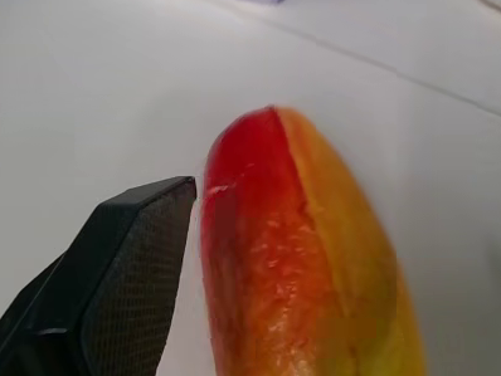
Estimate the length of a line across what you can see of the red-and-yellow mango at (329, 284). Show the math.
Physical size ≈ 4.8 cm
Edges: (206, 300), (401, 275)
Apparent size = √((401 - 206)² + (300 - 275)²) = 197 px
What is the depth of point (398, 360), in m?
0.107
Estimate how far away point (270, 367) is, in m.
0.100
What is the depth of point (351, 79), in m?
0.219
